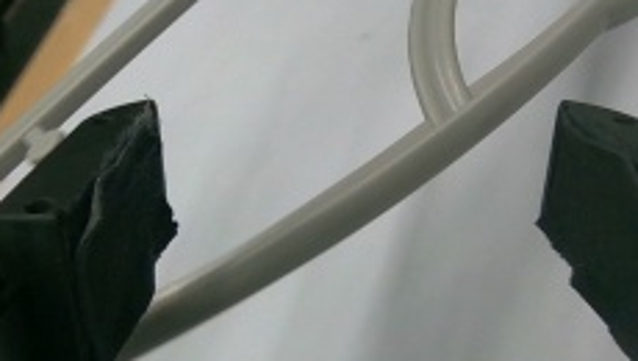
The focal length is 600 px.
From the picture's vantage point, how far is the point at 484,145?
9.49 inches

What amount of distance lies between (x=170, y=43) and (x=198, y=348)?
8.08 inches

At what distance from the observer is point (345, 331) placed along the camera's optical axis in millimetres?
230

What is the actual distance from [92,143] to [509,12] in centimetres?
22.3

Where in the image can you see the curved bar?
(339, 201)

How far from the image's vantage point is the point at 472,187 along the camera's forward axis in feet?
0.77

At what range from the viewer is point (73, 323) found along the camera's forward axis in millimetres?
78

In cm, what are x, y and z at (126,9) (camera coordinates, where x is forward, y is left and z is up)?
(42.5, 13.8, 12.2)

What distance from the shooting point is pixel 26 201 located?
0.08 m

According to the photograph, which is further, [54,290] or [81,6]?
[81,6]

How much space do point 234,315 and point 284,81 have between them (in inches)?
4.87

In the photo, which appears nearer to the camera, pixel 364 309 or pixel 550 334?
pixel 550 334

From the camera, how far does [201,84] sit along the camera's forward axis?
1.127ft

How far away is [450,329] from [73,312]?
0.524 ft

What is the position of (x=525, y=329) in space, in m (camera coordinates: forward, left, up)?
(0.201, -0.069, -0.049)

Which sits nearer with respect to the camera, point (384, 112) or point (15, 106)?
point (384, 112)

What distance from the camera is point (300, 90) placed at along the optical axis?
0.998 ft

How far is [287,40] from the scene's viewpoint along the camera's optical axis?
0.33m
